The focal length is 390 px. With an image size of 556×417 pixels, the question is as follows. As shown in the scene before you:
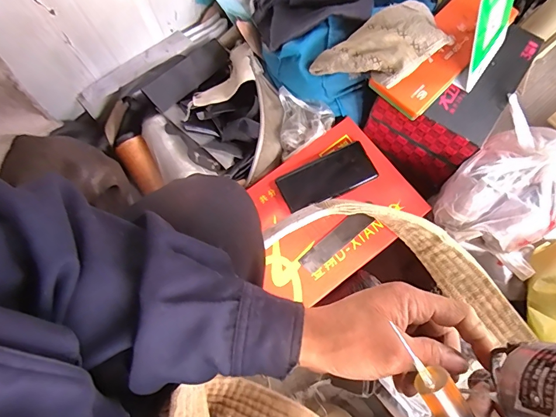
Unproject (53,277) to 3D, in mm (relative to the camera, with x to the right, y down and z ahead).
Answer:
(-147, 45, 254)

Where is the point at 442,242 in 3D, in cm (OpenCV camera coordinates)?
(24.9, 5.1, 58.5)

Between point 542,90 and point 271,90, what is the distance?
56.1 centimetres

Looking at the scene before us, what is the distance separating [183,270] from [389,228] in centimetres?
42.3

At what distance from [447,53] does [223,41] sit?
40.8 cm

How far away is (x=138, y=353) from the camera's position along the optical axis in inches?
10.68

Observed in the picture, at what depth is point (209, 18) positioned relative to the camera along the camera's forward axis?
730 millimetres

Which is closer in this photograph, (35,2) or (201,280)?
(201,280)

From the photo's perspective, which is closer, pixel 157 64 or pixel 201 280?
pixel 201 280

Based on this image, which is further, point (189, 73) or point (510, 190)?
point (189, 73)

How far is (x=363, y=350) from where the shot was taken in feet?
0.889

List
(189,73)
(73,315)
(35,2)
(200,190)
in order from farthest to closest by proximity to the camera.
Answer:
(189,73) > (35,2) > (200,190) > (73,315)

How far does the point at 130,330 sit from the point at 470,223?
52.7cm

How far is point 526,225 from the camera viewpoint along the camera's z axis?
56.3 centimetres

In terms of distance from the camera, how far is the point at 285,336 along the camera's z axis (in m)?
0.286

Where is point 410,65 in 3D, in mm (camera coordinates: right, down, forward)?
(178, -191, 518)

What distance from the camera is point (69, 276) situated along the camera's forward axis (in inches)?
10.42

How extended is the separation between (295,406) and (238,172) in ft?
1.243

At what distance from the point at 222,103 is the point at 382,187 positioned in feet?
0.998

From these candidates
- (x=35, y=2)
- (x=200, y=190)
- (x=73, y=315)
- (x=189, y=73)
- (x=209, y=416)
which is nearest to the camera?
(x=73, y=315)

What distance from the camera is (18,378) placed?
19.9cm

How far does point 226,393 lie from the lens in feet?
2.076

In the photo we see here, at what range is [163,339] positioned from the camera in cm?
26.8
